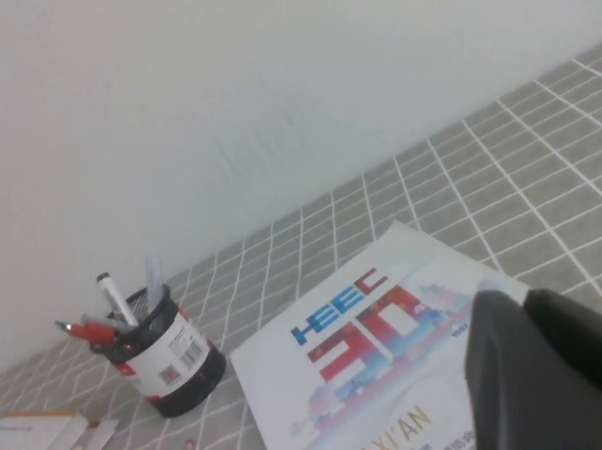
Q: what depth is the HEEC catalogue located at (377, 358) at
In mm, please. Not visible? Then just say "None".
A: 421 millimeters.
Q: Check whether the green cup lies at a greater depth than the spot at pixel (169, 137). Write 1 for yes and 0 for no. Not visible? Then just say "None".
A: None
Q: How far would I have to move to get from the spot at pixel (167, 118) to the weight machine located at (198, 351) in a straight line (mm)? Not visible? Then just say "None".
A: None
